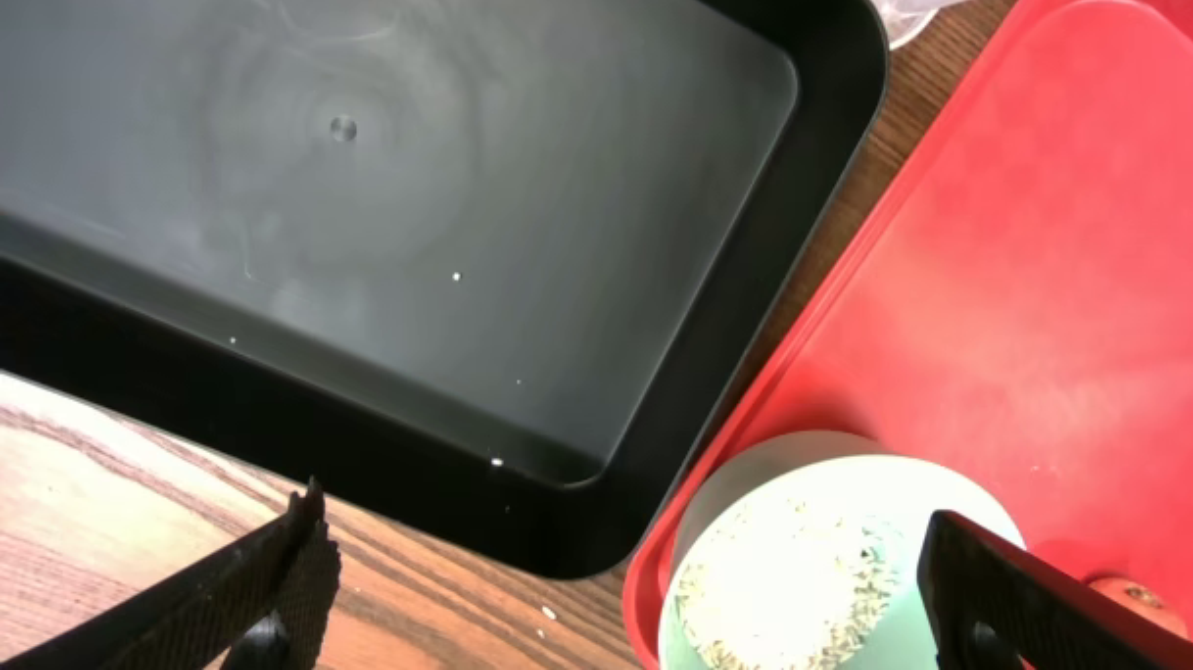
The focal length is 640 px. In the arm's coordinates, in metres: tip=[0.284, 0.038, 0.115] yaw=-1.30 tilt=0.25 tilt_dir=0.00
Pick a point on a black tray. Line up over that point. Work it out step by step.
Black tray: at (416, 198)
Spot straight below the gripper: (600, 342)
Gap right in the image ≈ -0.059 m
Gap up in the image ≈ 0.048 m
Image right, in the arm's axes = (cos(yaw), sin(yaw)) = (cos(-1.30), sin(-1.30)) = (0.267, -0.964)
Image up, in the arm's axes = (-sin(yaw), cos(yaw)) = (0.964, 0.267)
Move = gap right × image right + gap up × image up = -0.059 × (0.267, -0.964) + 0.048 × (0.964, 0.267) = (0.031, 0.070) m
Target = tip + move = (0.284, 0.038) + (0.031, 0.070) = (0.315, 0.108) m
Distance to move = √(0.031² + 0.070²) = 0.077 m
Lined up before moving (within 0.02 m)? 0.077 ≥ 0.02, so no
